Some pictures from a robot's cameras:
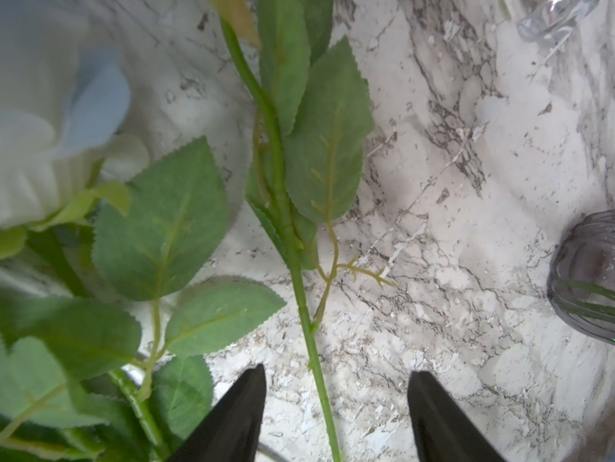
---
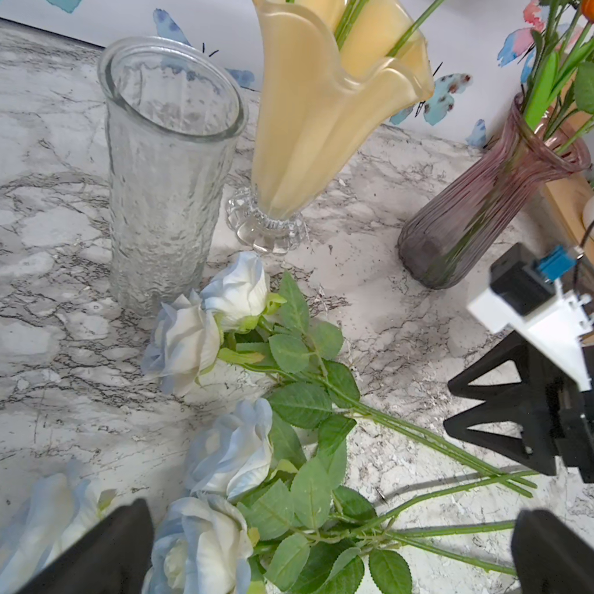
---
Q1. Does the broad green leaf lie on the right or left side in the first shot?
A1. left

